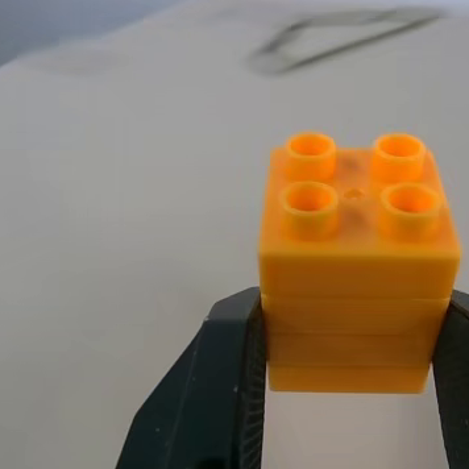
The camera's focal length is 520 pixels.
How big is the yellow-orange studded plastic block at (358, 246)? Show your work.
Real size ≈ 4.7 cm
Opposite edges: (357, 391), (360, 149)
Size in pixels = √((360 − 357)² + (391 − 149)²) = 242 px
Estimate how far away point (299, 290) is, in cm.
8.5
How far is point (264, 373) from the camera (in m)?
0.089
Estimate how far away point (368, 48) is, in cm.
45.4
